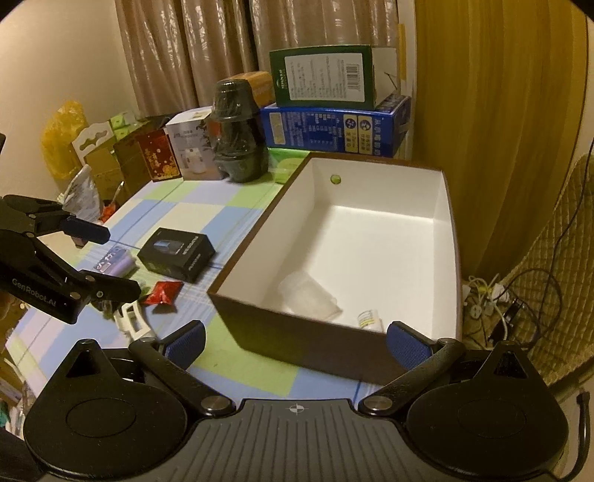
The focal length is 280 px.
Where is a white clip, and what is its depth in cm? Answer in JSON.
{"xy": [132, 321], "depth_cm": 37.2}
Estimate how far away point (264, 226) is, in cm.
36.2
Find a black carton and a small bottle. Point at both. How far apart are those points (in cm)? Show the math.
Black carton: at (177, 256), depth ≈ 44.3 cm
Small bottle: at (369, 320), depth ≈ 32.7 cm
Gap in the image plane ≈ 30.1 cm
Depth gap = 44.3 - 32.7 = 11.6 cm
Distance = √(gap in the image plane² + depth gap²) = √(30.1² + 11.6²) = 32.3 cm
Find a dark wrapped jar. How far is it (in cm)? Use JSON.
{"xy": [238, 137], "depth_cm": 59.3}
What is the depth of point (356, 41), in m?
1.062
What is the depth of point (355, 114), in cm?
44.8
